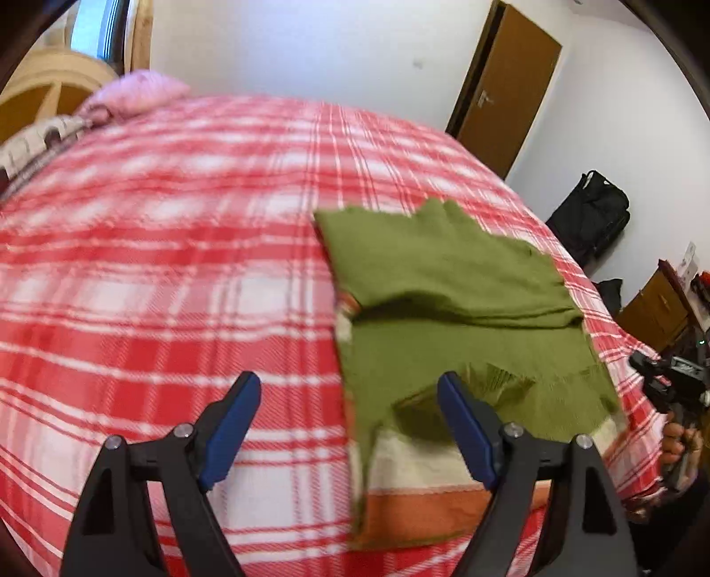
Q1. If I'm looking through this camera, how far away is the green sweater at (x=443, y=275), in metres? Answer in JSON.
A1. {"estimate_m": 0.285}

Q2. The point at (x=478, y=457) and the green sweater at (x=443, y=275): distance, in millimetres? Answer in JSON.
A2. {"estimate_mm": 238}

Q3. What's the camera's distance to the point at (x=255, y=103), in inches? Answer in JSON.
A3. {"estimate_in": 32.2}

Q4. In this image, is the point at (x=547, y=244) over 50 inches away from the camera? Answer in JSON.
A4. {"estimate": false}

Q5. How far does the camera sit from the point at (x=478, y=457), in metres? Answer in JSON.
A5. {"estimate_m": 0.070}

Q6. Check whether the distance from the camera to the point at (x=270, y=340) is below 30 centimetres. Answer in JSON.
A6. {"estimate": true}

